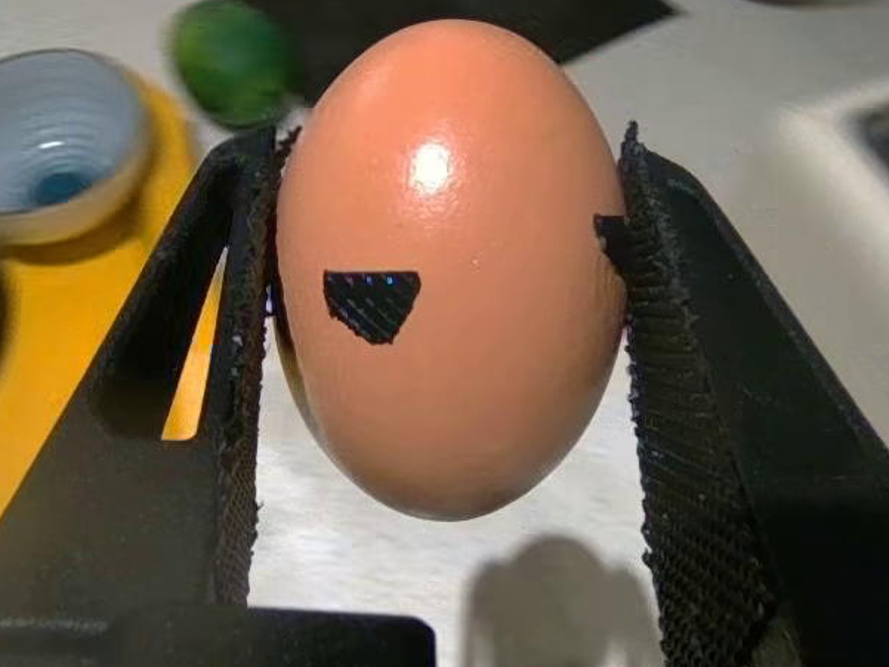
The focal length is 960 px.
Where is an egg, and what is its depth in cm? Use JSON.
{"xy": [447, 312], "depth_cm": 9.5}
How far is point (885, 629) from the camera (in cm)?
6.5
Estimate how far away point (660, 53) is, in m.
0.591
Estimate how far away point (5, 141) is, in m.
0.514
